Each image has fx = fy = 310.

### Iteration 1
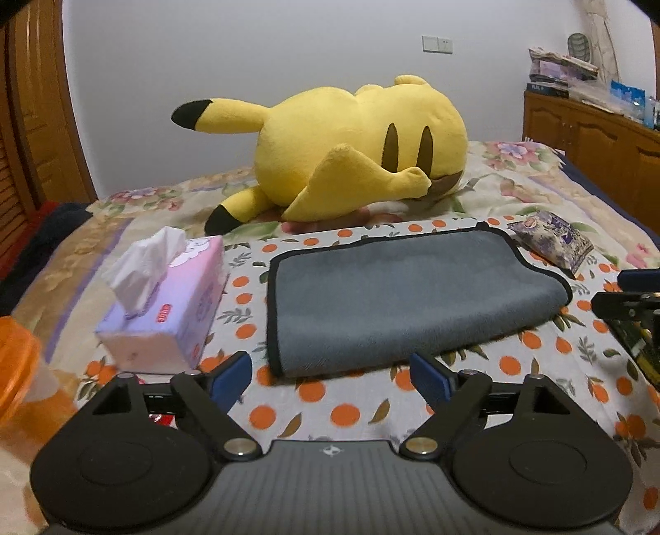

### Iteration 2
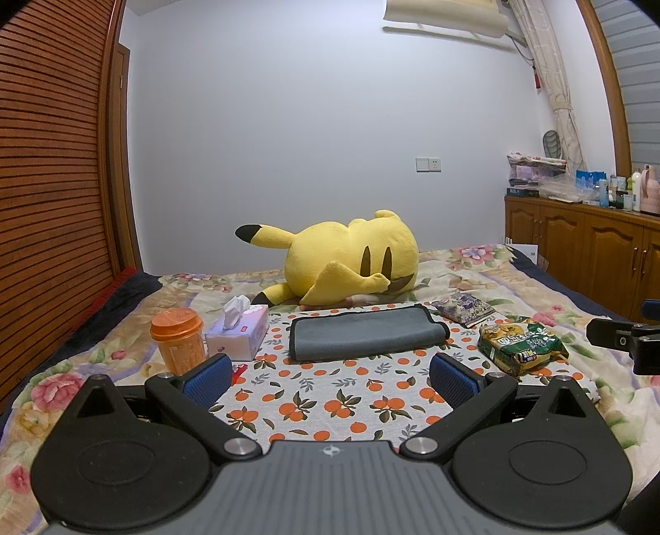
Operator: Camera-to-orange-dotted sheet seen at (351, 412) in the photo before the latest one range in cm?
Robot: Around 20.4 centimeters.
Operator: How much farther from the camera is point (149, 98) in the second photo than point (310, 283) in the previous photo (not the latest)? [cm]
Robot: 118.2 centimeters.
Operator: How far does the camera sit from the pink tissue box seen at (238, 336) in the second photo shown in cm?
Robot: Around 51.9 centimeters.
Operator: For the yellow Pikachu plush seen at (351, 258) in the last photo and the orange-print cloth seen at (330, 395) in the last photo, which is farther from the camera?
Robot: The yellow Pikachu plush.
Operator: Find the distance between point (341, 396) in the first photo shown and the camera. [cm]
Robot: Around 21.5 centimeters.
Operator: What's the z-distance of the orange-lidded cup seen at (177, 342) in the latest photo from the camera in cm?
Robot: Around 37.4 centimeters.
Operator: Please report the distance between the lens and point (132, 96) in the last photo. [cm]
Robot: Around 146.2 centimeters.
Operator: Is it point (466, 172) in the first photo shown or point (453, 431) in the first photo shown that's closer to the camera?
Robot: Point (453, 431) in the first photo shown.
